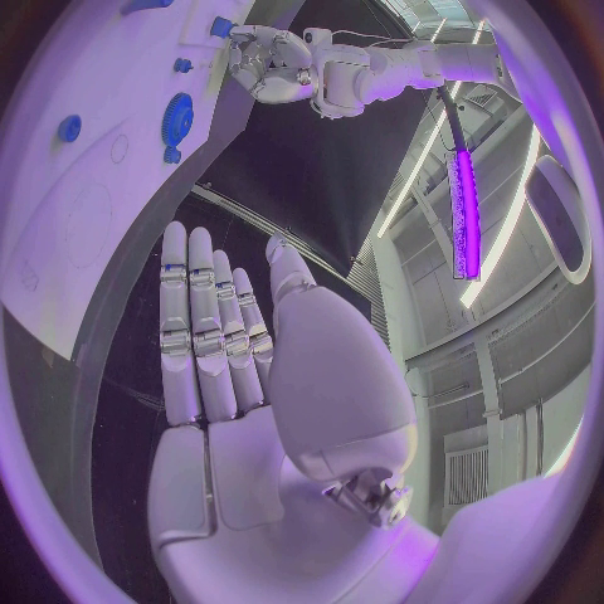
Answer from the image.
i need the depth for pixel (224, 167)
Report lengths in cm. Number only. 88.6
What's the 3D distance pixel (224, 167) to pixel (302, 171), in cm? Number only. 50.7
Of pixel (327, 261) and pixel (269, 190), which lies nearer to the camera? pixel (269, 190)
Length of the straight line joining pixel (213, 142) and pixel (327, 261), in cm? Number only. 114.3
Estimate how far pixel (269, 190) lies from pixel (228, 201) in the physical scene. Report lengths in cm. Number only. 27.8
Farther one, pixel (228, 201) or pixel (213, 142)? pixel (228, 201)
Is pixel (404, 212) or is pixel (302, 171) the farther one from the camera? pixel (404, 212)
